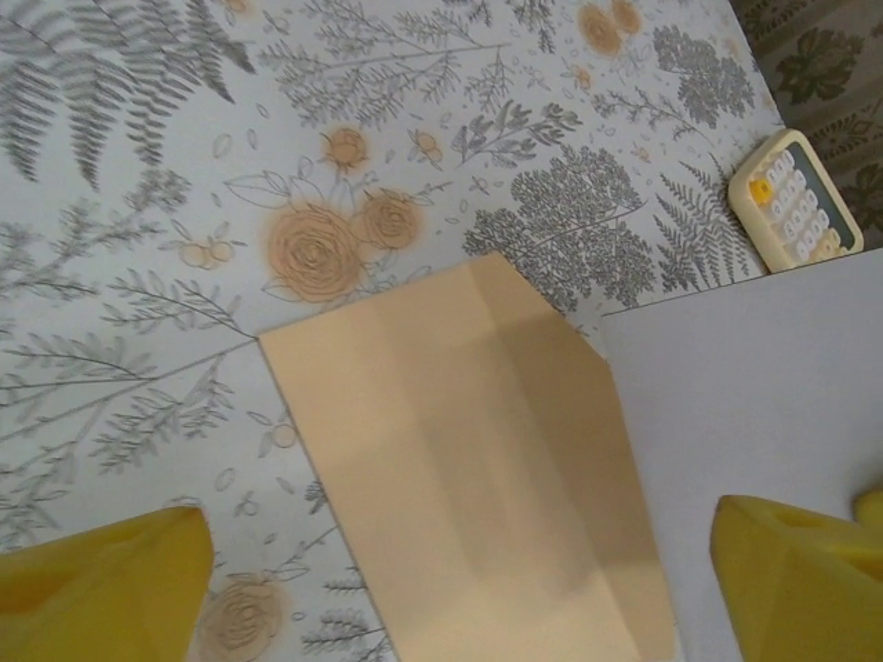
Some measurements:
**Question:** If the gripper moved left, as seen from its wrist camera, would that carry it toward the letter near (x=745, y=400)?
**Answer:** No.

**Question:** If the gripper must move toward the letter near (x=745, y=400), should it shift left or right in this view?
**Answer:** Right.

**Question:** If the arm adds an item to the left end of the row formed by the envelope near (x=455, y=454) and the pale yellow calculator near (x=796, y=199), which one does it go next to, the envelope near (x=455, y=454) or the pale yellow calculator near (x=796, y=199)?
**Answer:** The envelope.

**Question:** Would a line sliding down from the top of the photo reach the pale yellow calculator near (x=796, y=199) before the letter near (x=745, y=400)?
**Answer:** Yes.

**Question:** If the photo were flipped upside down, which of the pale yellow calculator near (x=796, y=199) or the letter near (x=745, y=400) would end up nearer the top edge?
**Answer:** The letter.

**Question:** Moving the pale yellow calculator near (x=796, y=199) away from the photo's centre by pulling: which side is the puller on, left or right?
**Answer:** Right.

